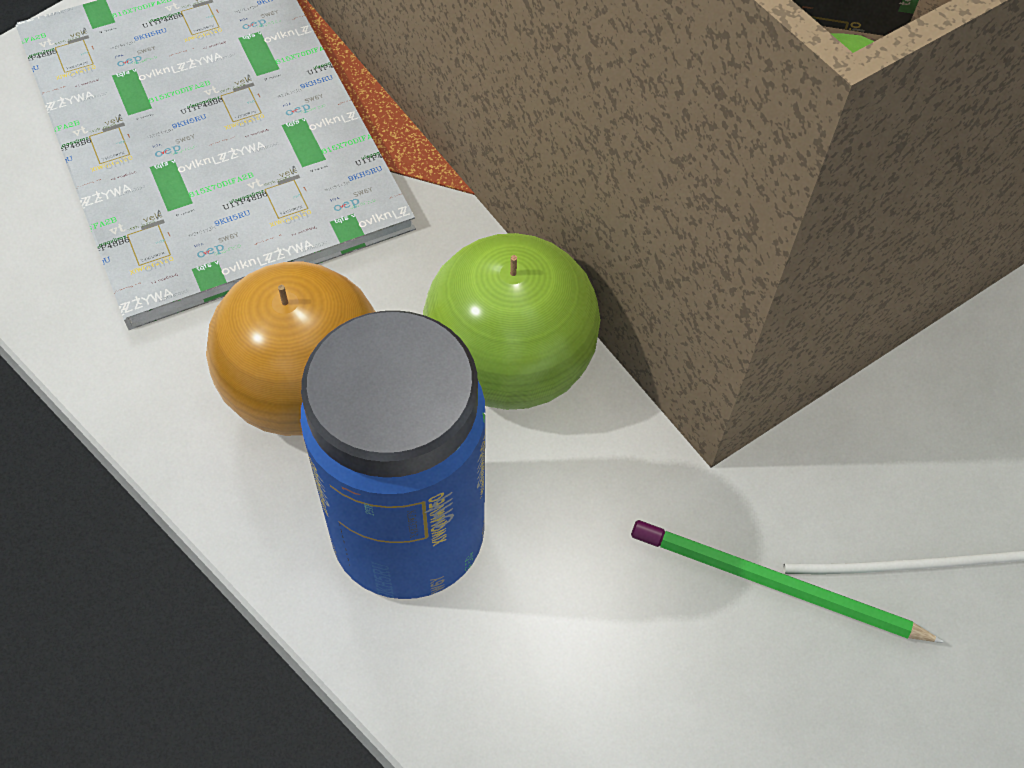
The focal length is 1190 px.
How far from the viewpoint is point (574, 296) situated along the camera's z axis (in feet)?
1.54

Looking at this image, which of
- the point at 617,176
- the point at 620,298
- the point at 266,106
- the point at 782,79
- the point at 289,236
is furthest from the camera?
the point at 266,106

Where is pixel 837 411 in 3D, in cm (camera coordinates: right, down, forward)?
(14.1, 1.2, 51.4)

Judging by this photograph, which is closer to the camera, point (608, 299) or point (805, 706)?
point (805, 706)

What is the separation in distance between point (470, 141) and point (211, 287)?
13.5 centimetres

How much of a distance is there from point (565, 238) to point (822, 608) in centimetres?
18.5

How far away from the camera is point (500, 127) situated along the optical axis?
50.8 centimetres

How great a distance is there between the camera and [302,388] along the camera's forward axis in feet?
1.24

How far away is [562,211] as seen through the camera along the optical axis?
1.632ft

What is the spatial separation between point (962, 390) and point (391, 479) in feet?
0.91

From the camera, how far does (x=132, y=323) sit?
0.53 m

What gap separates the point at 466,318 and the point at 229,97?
0.21 m

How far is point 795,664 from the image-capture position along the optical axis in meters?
0.46

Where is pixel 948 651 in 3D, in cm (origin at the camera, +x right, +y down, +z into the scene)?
(16.9, 10.4, 46.0)

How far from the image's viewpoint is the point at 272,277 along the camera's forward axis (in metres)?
0.47

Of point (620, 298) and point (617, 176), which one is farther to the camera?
point (620, 298)

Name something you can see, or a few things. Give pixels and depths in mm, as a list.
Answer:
- pencil (780, 582): 465 mm
- jar (397, 451): 365 mm

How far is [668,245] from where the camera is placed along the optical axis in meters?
0.43
